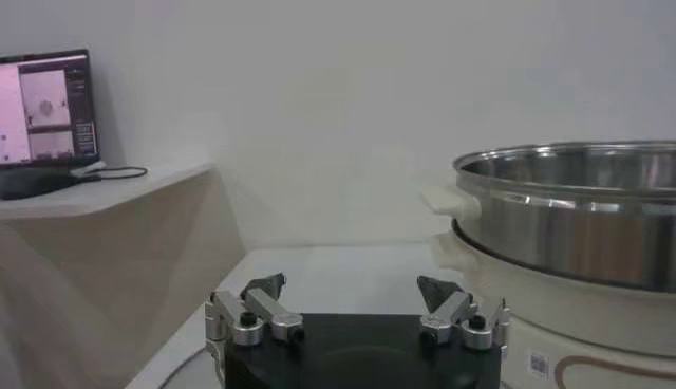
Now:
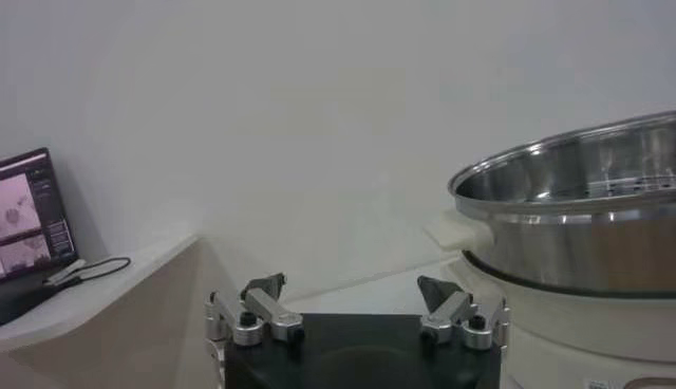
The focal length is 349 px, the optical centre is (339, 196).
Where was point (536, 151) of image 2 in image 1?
[544, 153]
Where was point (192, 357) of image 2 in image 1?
[183, 277]
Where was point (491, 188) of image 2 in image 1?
[494, 174]
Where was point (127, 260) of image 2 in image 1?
[144, 170]
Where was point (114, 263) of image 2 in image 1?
[132, 171]
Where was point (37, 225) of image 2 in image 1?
[67, 121]
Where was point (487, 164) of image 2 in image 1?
[495, 154]
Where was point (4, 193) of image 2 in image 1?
[41, 85]
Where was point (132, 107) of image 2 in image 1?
[175, 28]
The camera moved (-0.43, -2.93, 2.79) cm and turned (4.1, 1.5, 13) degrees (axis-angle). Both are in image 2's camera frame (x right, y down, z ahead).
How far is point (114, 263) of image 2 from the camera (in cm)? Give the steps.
In image 1: (132, 171)
Lens distortion: small
Without the rotation = (132, 171) rotated by (-4.1, -1.5, -13) degrees = (122, 245)
Parallax in y = 245 - 263 = -18 px
Pixels from centre = 245 - 196 = 49 px
Depth = (focal length * move down - pixels from centre * move ahead) / parallax = (349 * (-2.93) - 49 * 2.79) / (-18) = (-1022.57 - 136.71) / (-18) = -1159.28 / (-18) = 64.4 cm
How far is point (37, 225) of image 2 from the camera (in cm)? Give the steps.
In image 1: (67, 121)
Lens distortion: small
Without the rotation = (67, 121) rotated by (-4.1, -1.5, -13) degrees = (47, 210)
Parallax in y = 210 - 225 = -15 px
Pixels from centre = 210 - 196 = 14 px
Depth = (focal length * move down - pixels from centre * move ahead) / parallax = (349 * (-2.93) - 14 * 2.79) / (-15) = (-1022.57 - 39.06) / (-15) = -1061.63 / (-15) = 70.8 cm
